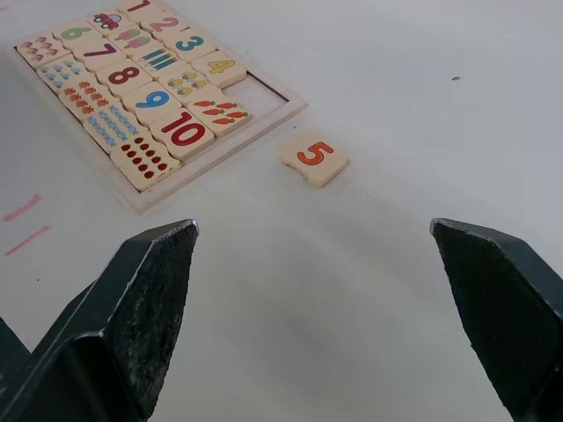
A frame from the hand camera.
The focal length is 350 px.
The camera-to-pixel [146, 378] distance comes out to 66 mm.
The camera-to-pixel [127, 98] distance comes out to 225 mm.
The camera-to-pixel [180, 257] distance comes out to 89 mm.
